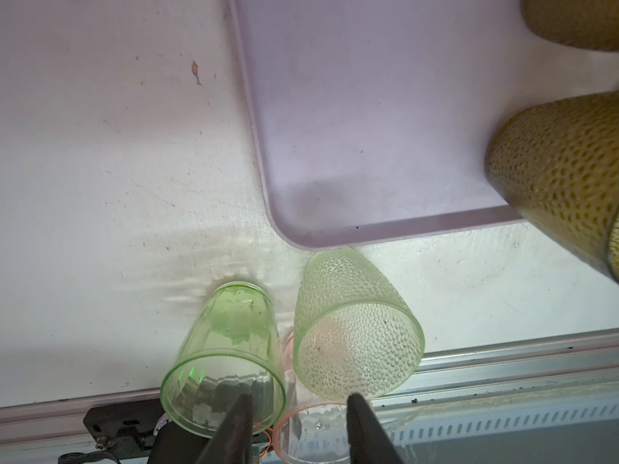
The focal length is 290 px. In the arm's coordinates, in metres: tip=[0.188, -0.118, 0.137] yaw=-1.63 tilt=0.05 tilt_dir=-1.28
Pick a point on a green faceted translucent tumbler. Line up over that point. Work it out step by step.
Green faceted translucent tumbler: pixel (232, 345)
Where the gripper would land: (286, 241)
Gap right in the picture ≈ -0.032 m
Gap up in the picture ≈ -0.027 m
Picture right, in the arm's axes = (cos(yaw), sin(yaw)) = (cos(-1.63), sin(-1.63)) = (-0.059, -0.998)
Picture up, in the arm's axes = (-sin(yaw), cos(yaw)) = (0.998, -0.059)
Move = gap right · picture right + gap up · picture up = -0.032 · (-0.059, -0.998) + (-0.027) · (0.998, -0.059) = (-0.025, 0.034) m
Goal = tip + move = (0.188, -0.118) + (-0.025, 0.034) = (0.163, -0.084) m
Length of the move = √((-0.025)² + 0.034²) = 0.042 m
Lined up to begin with (within 0.02 m)? 0.042 ≥ 0.02, so no
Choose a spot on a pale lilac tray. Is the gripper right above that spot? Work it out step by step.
Pale lilac tray: pixel (384, 85)
Where the gripper would land: (286, 241)
Gap right in the picture ≈ 0.058 m
Gap up in the picture ≈ 0.096 m
Picture right, in the arm's axes = (cos(yaw), sin(yaw)) = (cos(-1.63), sin(-1.63)) = (-0.059, -0.998)
Picture up, in the arm's axes = (-sin(yaw), cos(yaw)) = (0.998, -0.059)
Move = gap right · picture right + gap up · picture up = 0.058 · (-0.059, -0.998) + 0.096 · (0.998, -0.059) = (0.092, -0.064) m
Goal = tip + move = (0.188, -0.118) + (0.092, -0.064) = (0.280, -0.182) m
Length of the move = √(0.092² + (-0.064)²) = 0.112 m
Lined up (within 0.02 m)? 0.112 ≥ 0.02, so no
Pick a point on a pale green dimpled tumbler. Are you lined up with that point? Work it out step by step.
Pale green dimpled tumbler: pixel (344, 295)
Where the gripper would land: (286, 241)
Gap right in the picture ≈ 0.028 m
Gap up in the picture ≈ 0.003 m
Picture right, in the arm's axes = (cos(yaw), sin(yaw)) = (cos(-1.63), sin(-1.63)) = (-0.059, -0.998)
Picture up, in the arm's axes = (-sin(yaw), cos(yaw)) = (0.998, -0.059)
Move = gap right · picture right + gap up · picture up = 0.028 · (-0.059, -0.998) + 0.003 · (0.998, -0.059) = (0.001, -0.028) m
Goal = tip + move = (0.188, -0.118) + (0.001, -0.028) = (0.189, -0.146) m
Length of the move = √(0.001² + (-0.028)²) = 0.028 m
Lined up (within 0.02 m)? 0.028 ≥ 0.02, so no
